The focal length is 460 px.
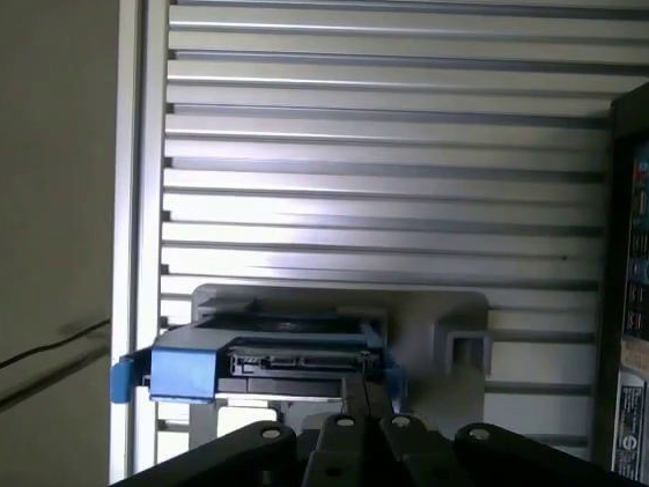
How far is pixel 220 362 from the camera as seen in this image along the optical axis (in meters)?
0.184

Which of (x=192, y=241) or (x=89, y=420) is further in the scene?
(x=89, y=420)

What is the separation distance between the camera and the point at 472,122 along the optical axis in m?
0.332

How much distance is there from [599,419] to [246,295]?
27.1 cm

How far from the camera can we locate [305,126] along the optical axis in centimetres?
33.7

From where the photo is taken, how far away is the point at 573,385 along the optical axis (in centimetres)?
33.3

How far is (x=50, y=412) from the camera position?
1.166m

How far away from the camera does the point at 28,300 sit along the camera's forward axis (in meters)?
1.160

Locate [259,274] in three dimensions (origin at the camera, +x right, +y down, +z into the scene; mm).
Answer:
(-48, 23, 338)

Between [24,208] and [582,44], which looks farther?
[24,208]

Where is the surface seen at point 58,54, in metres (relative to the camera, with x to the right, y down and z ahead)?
(-0.668, -0.474, 1.154)

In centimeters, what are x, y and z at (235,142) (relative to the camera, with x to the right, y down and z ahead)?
(-6.5, -7.4, 33.9)

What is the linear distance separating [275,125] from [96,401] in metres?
1.111

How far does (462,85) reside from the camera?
33.2cm

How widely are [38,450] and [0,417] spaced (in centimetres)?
13.1

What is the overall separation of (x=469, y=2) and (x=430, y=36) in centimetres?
3.6

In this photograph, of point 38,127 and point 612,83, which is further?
point 38,127

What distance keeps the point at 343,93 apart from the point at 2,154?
3.847ft

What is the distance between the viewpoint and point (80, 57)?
1.152m

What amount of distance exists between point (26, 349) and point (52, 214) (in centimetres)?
35.6

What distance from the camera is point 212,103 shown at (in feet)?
1.115
